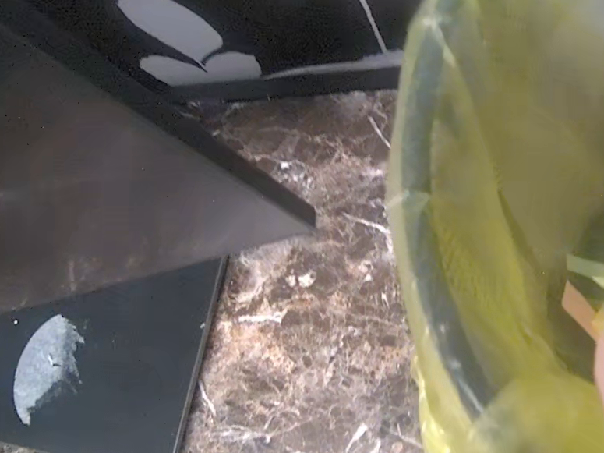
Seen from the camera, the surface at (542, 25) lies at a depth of 167 mm.
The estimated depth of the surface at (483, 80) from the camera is 161 mm.
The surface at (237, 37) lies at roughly 557 mm from the camera.
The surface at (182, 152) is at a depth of 185 mm.
